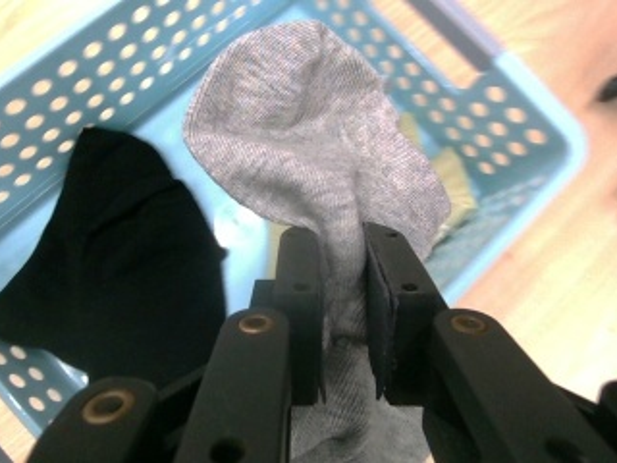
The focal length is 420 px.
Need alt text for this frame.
A black gripper holds a piece of grey fabric over a light blue basket with other cloth items in it.

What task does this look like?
Moving cloth items into or out of a basket

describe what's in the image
Two black gripper fingers pinch a grey cloth above a perforated blue plastic basket that holds a black cloth and a yellowish one, with a light wood surface around it.

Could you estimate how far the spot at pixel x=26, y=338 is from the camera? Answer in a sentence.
It's about 21.8 cm away.

